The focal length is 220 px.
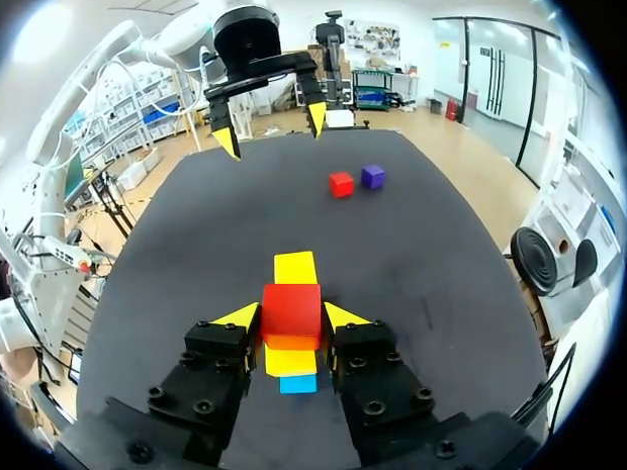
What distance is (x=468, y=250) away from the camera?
0.258 meters

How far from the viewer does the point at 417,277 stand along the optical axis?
0.241 m

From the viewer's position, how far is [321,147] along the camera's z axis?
0.495m

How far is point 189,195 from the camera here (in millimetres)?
394

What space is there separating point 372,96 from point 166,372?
14.428 ft

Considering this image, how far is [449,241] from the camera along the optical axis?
274 mm

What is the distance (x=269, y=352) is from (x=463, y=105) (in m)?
4.885

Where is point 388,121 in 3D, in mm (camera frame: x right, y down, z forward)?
(1222, -1773, 2899)

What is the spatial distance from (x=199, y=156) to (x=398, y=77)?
4.562 metres

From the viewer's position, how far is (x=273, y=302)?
0.099m

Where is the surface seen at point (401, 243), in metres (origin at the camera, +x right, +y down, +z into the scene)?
(0.123, 0.012, 0.280)

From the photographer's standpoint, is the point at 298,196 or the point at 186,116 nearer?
the point at 298,196

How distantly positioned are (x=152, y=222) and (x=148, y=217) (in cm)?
3.1

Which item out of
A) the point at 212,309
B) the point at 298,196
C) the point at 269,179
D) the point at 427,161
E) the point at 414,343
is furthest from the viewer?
the point at 427,161

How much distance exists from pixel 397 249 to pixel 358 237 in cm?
5.8

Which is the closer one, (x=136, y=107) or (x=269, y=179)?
(x=269, y=179)

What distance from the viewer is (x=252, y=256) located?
27.9cm

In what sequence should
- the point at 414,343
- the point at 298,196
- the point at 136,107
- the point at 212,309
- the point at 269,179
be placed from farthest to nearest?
the point at 136,107 → the point at 269,179 → the point at 298,196 → the point at 212,309 → the point at 414,343

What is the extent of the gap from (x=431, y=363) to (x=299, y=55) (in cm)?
36.6

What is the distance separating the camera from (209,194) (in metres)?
0.386

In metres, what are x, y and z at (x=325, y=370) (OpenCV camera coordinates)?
(0.013, 0.131, 0.177)

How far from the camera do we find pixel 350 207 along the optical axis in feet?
1.103

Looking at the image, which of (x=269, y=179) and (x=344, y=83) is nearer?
(x=269, y=179)
